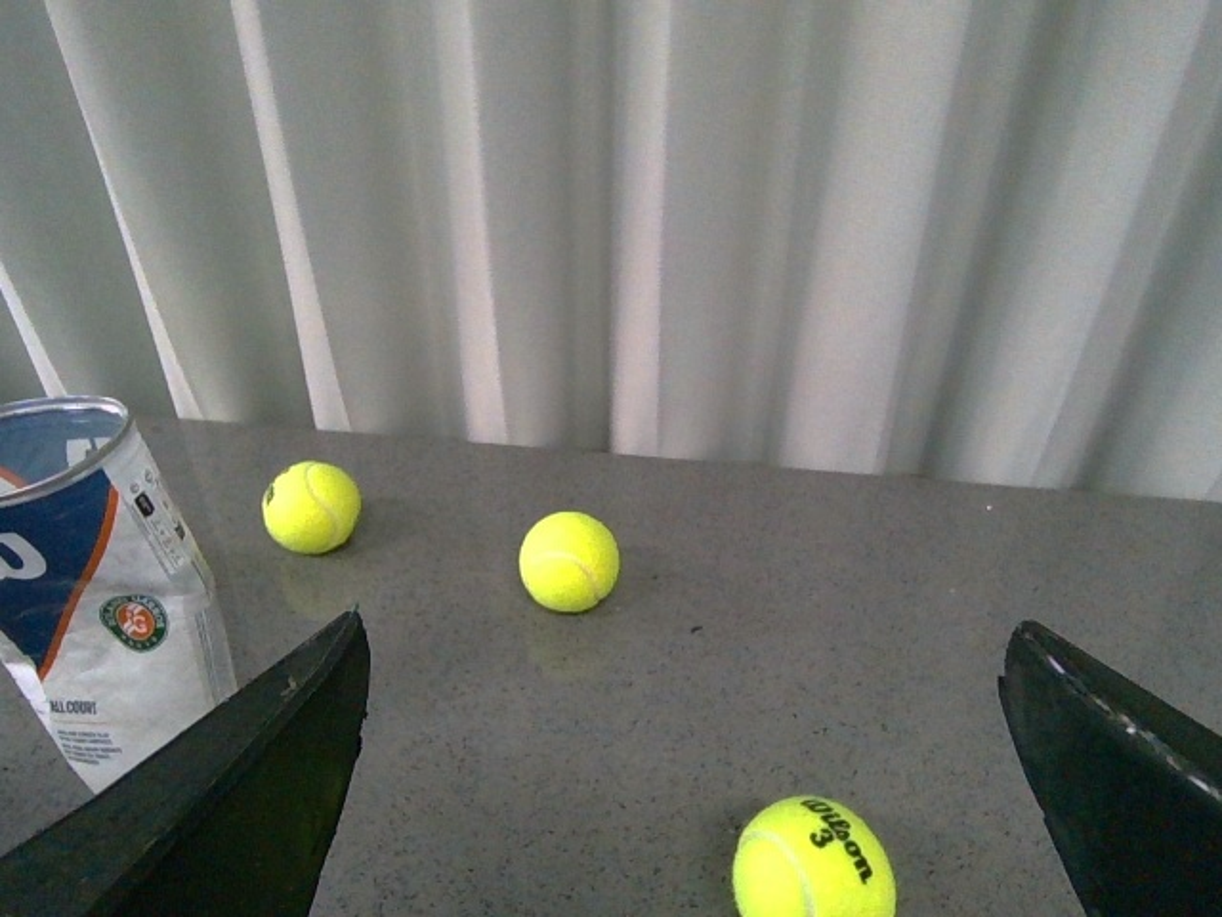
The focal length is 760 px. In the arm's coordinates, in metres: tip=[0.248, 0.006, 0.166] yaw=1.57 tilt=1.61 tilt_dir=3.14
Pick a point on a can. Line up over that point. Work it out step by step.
Can: pixel (111, 629)
Spot straight below the gripper: below the image
Offset right in the image ≈ -0.205 m
Offset up in the image ≈ 0.150 m
Image right, in the arm's axes = (cos(yaw), sin(yaw)) = (cos(1.57), sin(1.57)) = (0.001, 1.000)
Image up, in the arm's axes = (-sin(yaw), cos(yaw)) = (-1.000, 0.001)
Move = offset right · image right + offset up · image up = -0.205 · (0.001, 1.000) + 0.150 · (-1.000, 0.001) = (-0.150, -0.205) m
New position = tip + move = (0.248, 0.006) + (-0.150, -0.205) = (0.098, -0.199) m
Length of the move = √((-0.150)² + (-0.205)²) = 0.254 m
Lined up to begin with (within 0.02 m)? 0.254 ≥ 0.02, so no
